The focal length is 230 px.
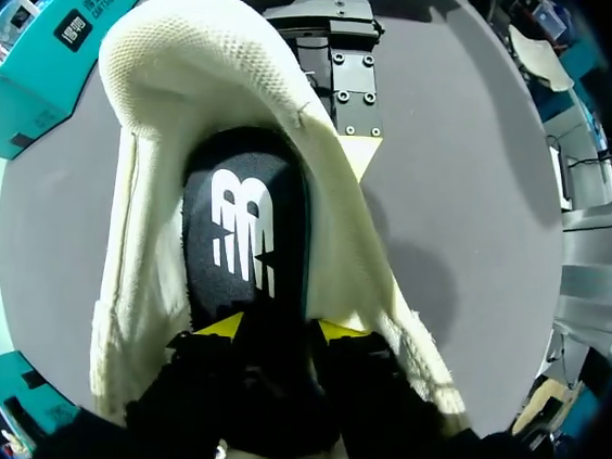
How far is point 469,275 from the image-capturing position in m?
0.140

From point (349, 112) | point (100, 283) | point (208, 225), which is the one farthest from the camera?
point (100, 283)

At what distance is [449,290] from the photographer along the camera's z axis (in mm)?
139

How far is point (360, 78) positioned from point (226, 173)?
3.09 inches

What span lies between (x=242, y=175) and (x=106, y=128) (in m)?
0.172

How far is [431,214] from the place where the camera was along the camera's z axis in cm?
14.2

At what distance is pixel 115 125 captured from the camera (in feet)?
0.456

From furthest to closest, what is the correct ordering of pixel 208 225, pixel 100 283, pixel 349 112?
1. pixel 100 283
2. pixel 208 225
3. pixel 349 112

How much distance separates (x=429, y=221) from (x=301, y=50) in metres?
0.166

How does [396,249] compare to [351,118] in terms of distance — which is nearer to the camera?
[351,118]

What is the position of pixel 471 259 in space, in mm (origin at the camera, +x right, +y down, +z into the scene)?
(127, 23, 141)

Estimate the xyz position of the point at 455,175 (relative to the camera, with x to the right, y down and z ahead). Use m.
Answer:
(0.114, -0.041, 0.145)

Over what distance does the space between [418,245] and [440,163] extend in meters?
0.064

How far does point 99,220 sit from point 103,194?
2.2 cm

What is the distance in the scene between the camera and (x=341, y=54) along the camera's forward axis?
0.082m

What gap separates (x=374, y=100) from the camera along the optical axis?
0.280 feet

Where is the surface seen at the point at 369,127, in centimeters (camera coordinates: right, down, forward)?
(2.7, -4.2, 8.7)

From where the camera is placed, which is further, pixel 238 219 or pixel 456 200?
pixel 456 200

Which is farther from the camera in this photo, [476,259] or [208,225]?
[476,259]

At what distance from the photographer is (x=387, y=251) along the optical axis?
140mm

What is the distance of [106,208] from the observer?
0.135 meters

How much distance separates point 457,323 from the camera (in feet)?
0.453
